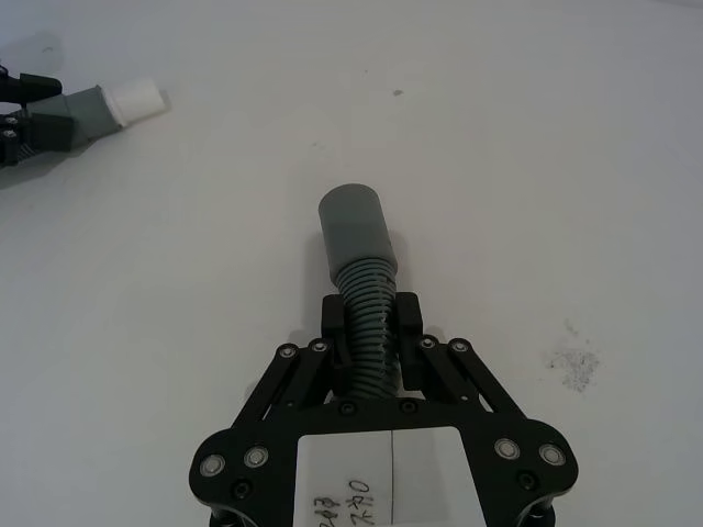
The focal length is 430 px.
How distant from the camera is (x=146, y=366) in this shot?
17.0cm

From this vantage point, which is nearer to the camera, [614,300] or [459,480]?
[459,480]

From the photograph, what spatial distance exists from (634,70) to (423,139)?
0.124m

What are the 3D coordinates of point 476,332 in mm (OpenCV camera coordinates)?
(48, 27, 168)

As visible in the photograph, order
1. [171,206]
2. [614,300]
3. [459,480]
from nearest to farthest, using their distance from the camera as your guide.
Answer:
[459,480] → [614,300] → [171,206]

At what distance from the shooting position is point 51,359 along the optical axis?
0.174 meters

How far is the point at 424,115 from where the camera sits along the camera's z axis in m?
0.223

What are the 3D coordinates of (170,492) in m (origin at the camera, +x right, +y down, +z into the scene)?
(-0.063, 0.079, 0.148)

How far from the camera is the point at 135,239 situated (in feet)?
0.650

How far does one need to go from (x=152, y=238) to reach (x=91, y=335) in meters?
0.049

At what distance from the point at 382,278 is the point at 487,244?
50mm

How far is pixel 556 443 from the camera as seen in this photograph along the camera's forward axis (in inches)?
4.23

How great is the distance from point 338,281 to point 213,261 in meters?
0.058

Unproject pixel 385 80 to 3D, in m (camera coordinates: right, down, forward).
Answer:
(0.017, -0.101, 0.237)

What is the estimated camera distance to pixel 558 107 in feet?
0.721

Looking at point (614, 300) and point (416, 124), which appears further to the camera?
point (416, 124)

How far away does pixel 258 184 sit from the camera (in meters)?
0.208

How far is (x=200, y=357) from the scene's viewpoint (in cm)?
17.0

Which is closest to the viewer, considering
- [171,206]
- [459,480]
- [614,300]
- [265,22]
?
[459,480]

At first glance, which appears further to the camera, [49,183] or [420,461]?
[49,183]

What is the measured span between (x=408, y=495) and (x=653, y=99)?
0.231 m

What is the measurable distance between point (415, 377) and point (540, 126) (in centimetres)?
14.5

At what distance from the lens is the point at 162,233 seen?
0.199 m
